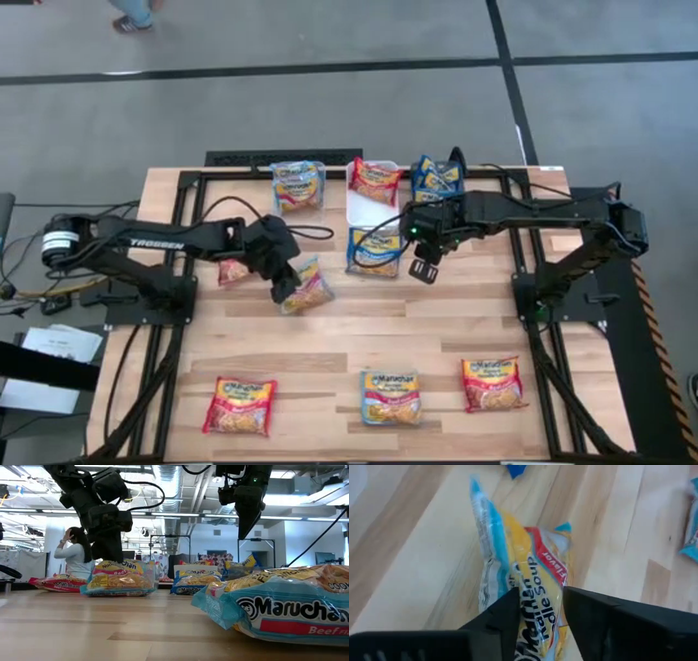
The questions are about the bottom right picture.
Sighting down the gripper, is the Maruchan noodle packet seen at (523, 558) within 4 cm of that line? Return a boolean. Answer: true
